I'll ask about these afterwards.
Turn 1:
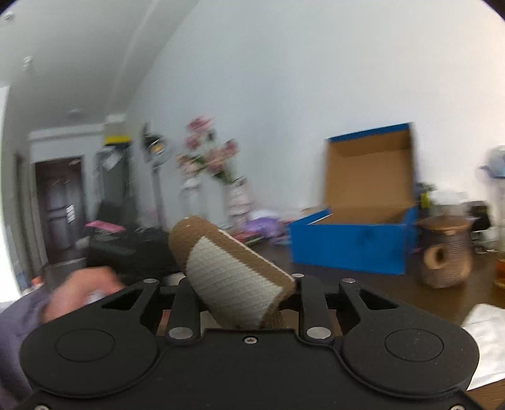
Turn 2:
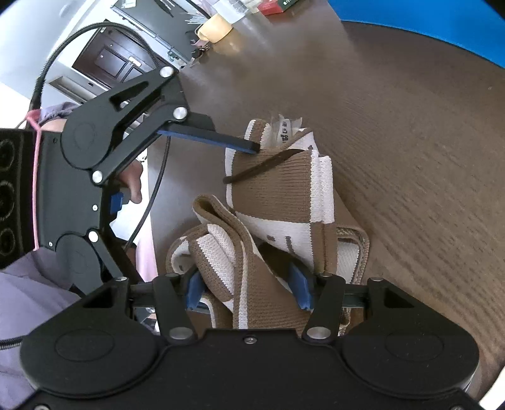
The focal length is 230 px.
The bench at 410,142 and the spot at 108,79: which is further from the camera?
the spot at 108,79
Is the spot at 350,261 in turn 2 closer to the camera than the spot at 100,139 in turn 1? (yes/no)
yes
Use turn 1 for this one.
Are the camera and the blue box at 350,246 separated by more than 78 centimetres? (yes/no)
no
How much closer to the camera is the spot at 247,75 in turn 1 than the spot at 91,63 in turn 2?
175 centimetres
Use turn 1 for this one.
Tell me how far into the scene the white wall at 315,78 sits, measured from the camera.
80 centimetres
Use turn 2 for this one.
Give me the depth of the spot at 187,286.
9 centimetres
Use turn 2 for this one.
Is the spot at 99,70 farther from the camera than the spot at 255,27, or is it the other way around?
the spot at 99,70
